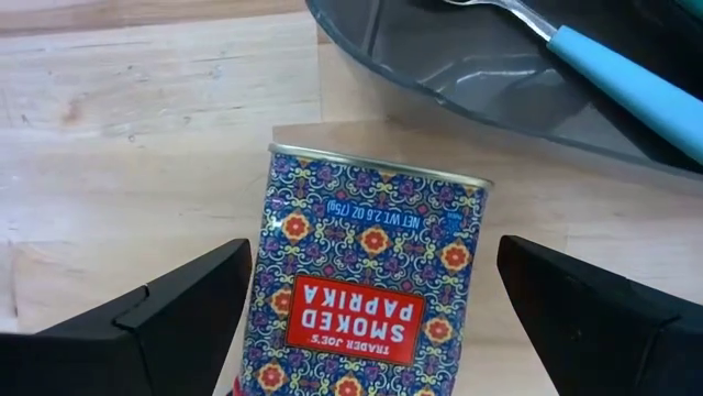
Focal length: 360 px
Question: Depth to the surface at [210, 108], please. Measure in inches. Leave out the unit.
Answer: 5.7

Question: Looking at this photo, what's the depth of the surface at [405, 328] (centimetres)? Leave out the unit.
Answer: 9.4

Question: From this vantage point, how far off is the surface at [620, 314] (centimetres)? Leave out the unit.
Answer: 6.5

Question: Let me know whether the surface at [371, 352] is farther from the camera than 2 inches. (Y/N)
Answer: Y

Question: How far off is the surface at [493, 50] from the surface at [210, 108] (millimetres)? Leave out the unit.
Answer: 113

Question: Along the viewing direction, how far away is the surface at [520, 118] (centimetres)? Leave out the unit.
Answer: 13.4

